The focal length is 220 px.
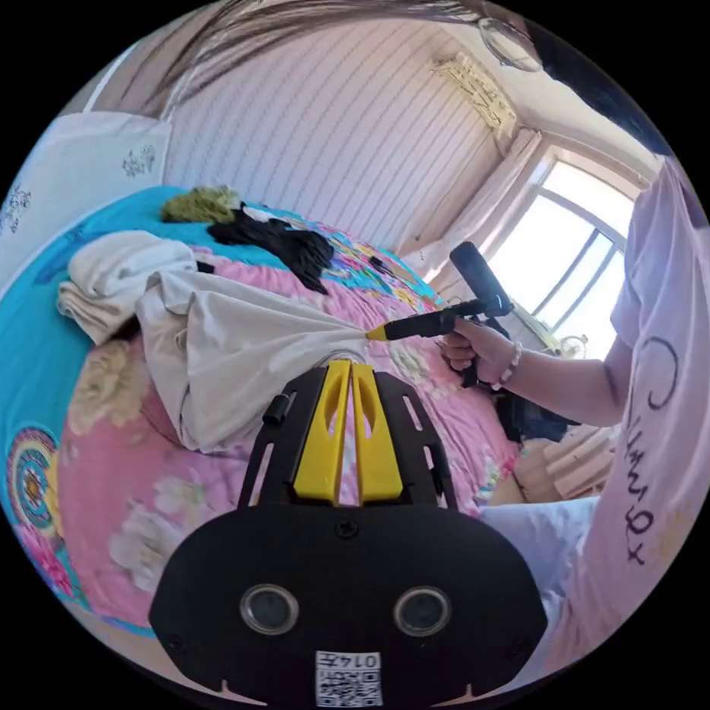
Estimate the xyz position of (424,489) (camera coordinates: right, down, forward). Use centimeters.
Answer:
(2.2, 4.3, 5.9)

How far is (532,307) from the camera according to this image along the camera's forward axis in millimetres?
1783

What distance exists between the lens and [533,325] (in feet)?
5.485

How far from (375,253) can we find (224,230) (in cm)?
135.4

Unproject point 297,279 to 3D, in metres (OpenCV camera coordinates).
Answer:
(-0.214, -0.280, 0.761)

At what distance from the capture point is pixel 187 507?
0.586 ft

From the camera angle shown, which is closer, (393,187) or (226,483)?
(226,483)

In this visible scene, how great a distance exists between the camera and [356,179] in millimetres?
1566

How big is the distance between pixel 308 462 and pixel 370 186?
2.270 metres

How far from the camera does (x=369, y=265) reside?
4.607ft

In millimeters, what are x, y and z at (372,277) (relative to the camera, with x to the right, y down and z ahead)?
(106, -459, 1231)

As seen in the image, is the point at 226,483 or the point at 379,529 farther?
the point at 226,483

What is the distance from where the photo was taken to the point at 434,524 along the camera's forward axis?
4.4 cm

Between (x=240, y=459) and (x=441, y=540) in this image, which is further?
(x=240, y=459)

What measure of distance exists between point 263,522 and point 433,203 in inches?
106.75

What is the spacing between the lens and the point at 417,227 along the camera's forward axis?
213.8 centimetres

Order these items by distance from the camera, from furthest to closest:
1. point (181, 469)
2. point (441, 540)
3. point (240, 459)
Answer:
point (240, 459)
point (181, 469)
point (441, 540)

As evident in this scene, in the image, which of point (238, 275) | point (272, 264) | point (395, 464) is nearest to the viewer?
point (395, 464)

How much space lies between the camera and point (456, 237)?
205.2 cm

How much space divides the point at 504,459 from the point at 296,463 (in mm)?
873

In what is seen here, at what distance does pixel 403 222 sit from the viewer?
6.743ft

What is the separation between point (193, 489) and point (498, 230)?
9.916 ft

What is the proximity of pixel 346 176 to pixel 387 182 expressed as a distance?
407 millimetres
